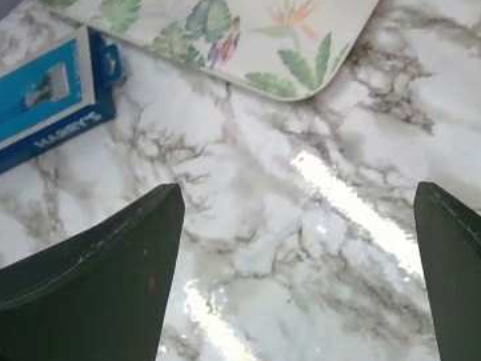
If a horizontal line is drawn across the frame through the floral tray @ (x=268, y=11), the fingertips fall below it.
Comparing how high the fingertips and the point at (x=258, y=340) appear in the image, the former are higher.
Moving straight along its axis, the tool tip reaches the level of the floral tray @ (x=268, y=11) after 35.6 centimeters.
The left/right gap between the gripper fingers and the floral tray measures 4.2 centimeters left.
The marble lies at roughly 39.5 centimeters from the camera.
